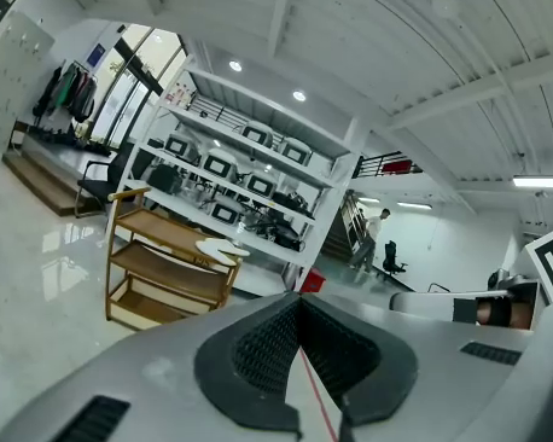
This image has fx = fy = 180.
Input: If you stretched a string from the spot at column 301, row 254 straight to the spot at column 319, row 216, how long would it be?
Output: 0.50 m.
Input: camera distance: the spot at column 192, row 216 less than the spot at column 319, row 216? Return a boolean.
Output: True
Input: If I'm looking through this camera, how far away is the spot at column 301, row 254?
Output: 2.02 m.
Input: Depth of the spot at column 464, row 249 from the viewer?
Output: 2.91 m.
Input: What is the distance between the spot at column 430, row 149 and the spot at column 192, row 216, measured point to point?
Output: 3.51 m.
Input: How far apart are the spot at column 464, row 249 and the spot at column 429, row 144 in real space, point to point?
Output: 2.74 m.
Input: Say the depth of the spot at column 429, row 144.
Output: 2.17 m.
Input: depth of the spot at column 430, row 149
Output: 2.26 m.
